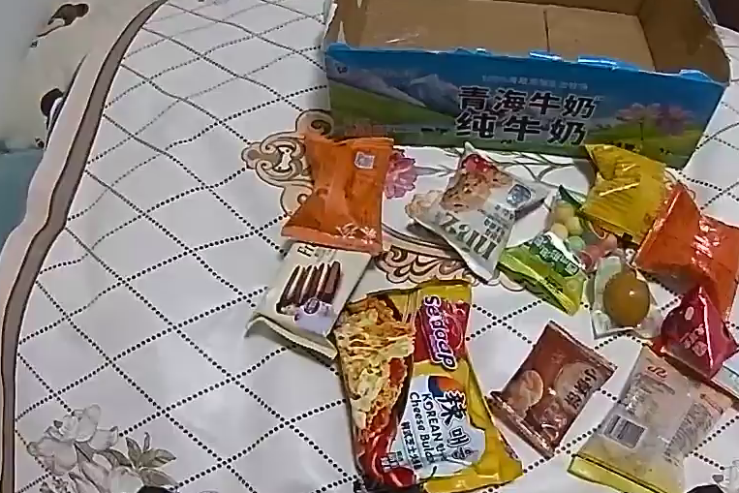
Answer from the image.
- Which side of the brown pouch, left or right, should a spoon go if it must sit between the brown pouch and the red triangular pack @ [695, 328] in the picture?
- Right.
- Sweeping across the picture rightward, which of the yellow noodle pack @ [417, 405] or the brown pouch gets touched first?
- The yellow noodle pack.
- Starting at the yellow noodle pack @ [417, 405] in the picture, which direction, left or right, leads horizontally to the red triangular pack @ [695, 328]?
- Right.
